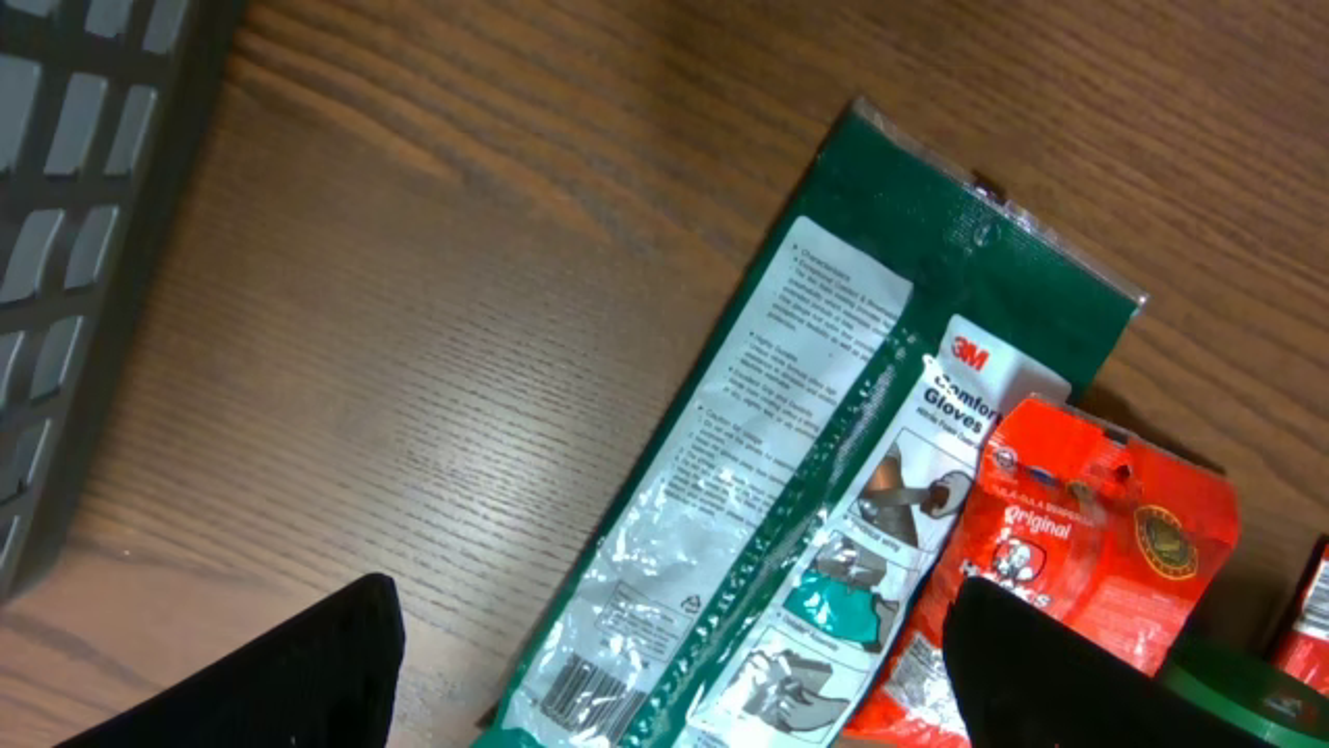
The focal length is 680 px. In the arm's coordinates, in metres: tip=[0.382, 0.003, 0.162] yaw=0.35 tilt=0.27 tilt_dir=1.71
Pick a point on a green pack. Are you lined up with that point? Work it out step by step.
Green pack: at (916, 312)
Spot straight below the gripper: (635, 376)
Offset right in the image ≈ 0.105 m
Offset up in the image ≈ 0.026 m
Image right, in the arm's axes = (cos(yaw), sin(yaw)) = (cos(0.35), sin(0.35)) = (0.939, 0.343)
Image up, in the arm's axes = (-sin(yaw), cos(yaw)) = (-0.343, 0.939)
Move = offset right × image right + offset up × image up = 0.105 × (0.939, 0.343) + 0.026 × (-0.343, 0.939) = (0.090, 0.060) m
New position = tip + move = (0.382, 0.003) + (0.090, 0.060) = (0.472, 0.063) m
Length of the move = √(0.090² + 0.060²) = 0.108 m
Lined up (within 0.02 m)? 0.108 ≥ 0.02, so no
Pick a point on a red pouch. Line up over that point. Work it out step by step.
Red pouch: at (1095, 528)
Spot straight below the gripper: (635, 376)
Offset right in the image ≈ 0.172 m
Offset up in the image ≈ -0.052 m
Image right, in the arm's axes = (cos(yaw), sin(yaw)) = (cos(0.35), sin(0.35)) = (0.939, 0.343)
Image up, in the arm's axes = (-sin(yaw), cos(yaw)) = (-0.343, 0.939)
Move = offset right × image right + offset up × image up = 0.172 × (0.939, 0.343) + (-0.052) × (-0.343, 0.939) = (0.179, 0.010) m
New position = tip + move = (0.382, 0.003) + (0.179, 0.010) = (0.561, 0.013) m
Length of the move = √(0.179² + 0.010²) = 0.179 m
Lined up already (within 0.02 m)? 0.179 ≥ 0.02, so no
